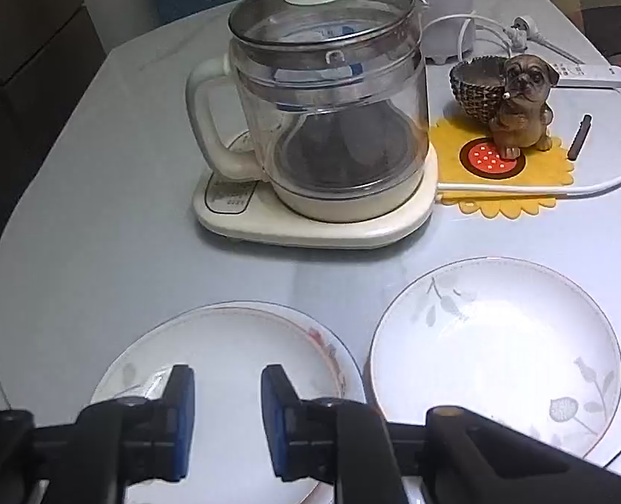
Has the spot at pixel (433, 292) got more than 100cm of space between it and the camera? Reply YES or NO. NO.
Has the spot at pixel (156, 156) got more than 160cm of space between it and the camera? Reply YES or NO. NO.
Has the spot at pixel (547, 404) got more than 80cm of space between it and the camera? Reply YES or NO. NO.
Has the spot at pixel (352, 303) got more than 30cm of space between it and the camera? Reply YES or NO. YES.
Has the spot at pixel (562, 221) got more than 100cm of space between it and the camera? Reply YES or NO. NO.
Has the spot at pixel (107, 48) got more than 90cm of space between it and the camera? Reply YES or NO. YES.
